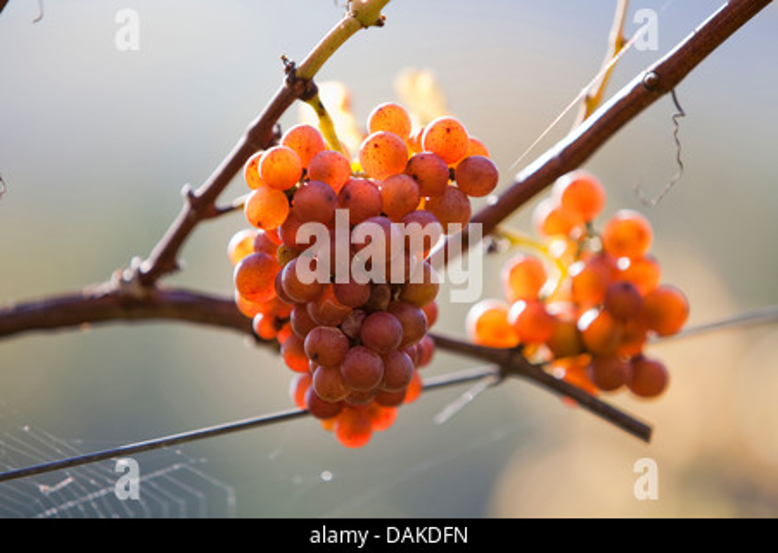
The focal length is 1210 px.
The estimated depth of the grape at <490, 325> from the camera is 373 mm.
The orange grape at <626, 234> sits 371 mm from the camera.
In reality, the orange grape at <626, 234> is 15 mm wide.
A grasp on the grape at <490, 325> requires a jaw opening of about 16 mm.
